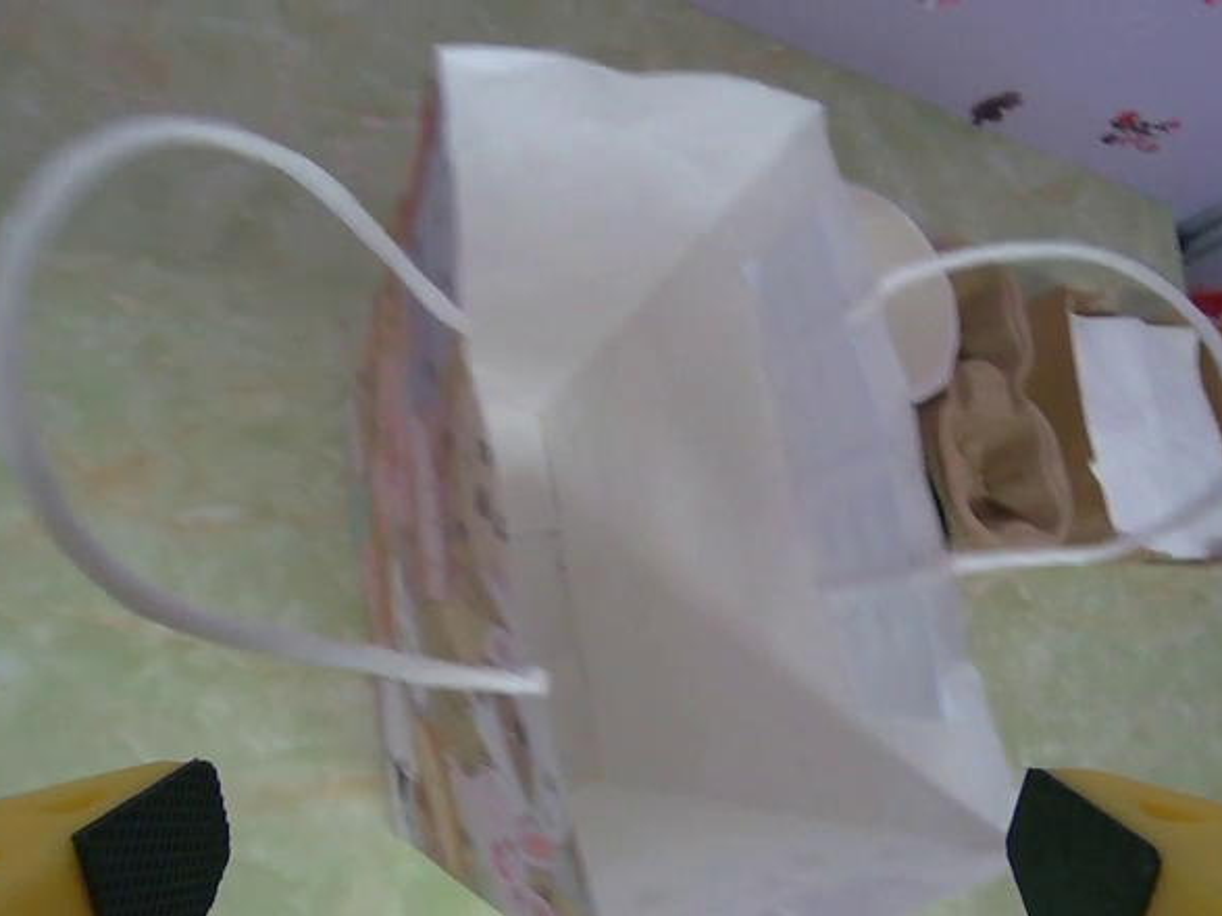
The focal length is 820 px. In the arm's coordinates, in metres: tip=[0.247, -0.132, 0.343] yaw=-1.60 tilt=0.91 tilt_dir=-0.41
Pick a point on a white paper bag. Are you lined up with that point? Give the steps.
White paper bag: pixel (783, 779)
Spot straight below the gripper: (317, 754)
Error right in the image ≈ 0.140 m
Error up in the image ≈ -0.007 m
Image right, in the arm's axes = (cos(yaw), sin(yaw)) = (cos(-1.60), sin(-1.60)) = (-0.029, -1.000)
Image up, in the arm's axes = (-sin(yaw), cos(yaw)) = (1.000, -0.029)
Move = error right * image right + error up * image up = 0.140 * (-0.029, -1.000) + (-0.007) * (1.000, -0.029) = (-0.011, -0.140) m
New position = tip + move = (0.247, -0.132) + (-0.011, -0.140) = (0.236, -0.272) m
Length of the move = sqrt((-0.011)^2 + (-0.140)^2) = 0.140 m
Lined up (within 0.02 m)? 0.140 >= 0.02, so no
